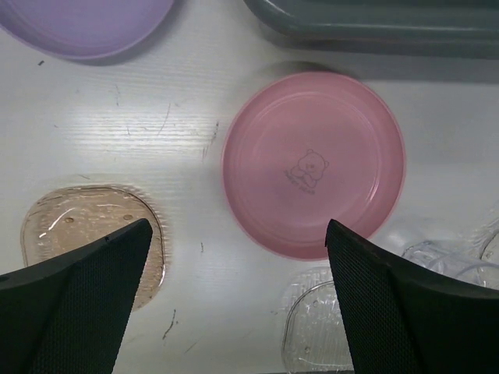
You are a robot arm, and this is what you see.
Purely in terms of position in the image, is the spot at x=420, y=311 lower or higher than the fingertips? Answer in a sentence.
In the image, the spot at x=420, y=311 appears lower than the fingertips.
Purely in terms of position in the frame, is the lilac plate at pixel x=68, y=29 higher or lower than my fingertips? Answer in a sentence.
In the frame, the lilac plate at pixel x=68, y=29 appears higher than the fingertips.
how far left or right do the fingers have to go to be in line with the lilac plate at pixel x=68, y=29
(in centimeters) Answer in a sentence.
The left/right displacement of the lilac plate at pixel x=68, y=29 relative to the tool tip is 17.4cm to the left.
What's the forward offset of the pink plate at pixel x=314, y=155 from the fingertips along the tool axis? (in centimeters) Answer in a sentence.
The forward offset of the pink plate at pixel x=314, y=155 from the gripper's fingertips along the tool axis is 16.4cm.
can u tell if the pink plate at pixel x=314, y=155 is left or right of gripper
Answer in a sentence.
The pink plate at pixel x=314, y=155 is positioned to the gripper's right.
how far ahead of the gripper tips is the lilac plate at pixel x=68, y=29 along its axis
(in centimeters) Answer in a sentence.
Only counting the approach direction, the lilac plate at pixel x=68, y=29 is forward of the fingertip plane by 22.7cm.
